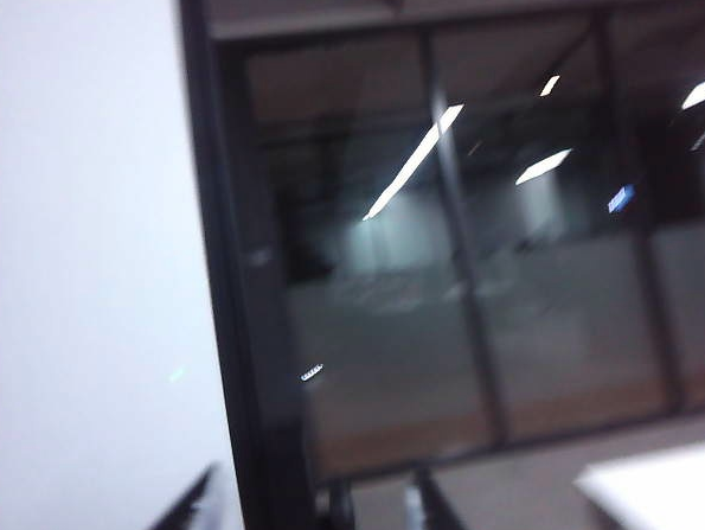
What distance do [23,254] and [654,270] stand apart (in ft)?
11.104

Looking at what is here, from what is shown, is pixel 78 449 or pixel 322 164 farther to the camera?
pixel 322 164

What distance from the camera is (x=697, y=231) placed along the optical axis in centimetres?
310.8

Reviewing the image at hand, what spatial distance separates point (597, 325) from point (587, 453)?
70.3 cm

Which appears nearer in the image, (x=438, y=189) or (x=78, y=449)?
(x=78, y=449)

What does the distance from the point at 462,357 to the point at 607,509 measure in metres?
2.076

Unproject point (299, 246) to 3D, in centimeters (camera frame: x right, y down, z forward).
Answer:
(-29.4, -10.5, 297.7)

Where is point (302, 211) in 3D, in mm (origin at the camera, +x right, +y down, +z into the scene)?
(-276, -296, 2990)

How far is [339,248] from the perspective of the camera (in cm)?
298.8

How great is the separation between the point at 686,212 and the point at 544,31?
53.07 inches

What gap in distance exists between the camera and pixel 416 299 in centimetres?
299.4

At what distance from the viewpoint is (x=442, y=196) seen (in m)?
3.043

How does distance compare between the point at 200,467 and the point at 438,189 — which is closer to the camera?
the point at 200,467

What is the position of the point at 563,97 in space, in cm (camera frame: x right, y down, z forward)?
(123.4, -97.7, 311.5)

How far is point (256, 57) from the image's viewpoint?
296.0 cm

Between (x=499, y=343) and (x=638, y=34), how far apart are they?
2011 mm

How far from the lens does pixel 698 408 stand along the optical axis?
3.062 metres

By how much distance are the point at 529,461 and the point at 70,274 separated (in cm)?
295.8

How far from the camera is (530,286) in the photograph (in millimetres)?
3039

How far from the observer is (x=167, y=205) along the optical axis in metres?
0.305

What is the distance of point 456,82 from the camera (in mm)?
3048
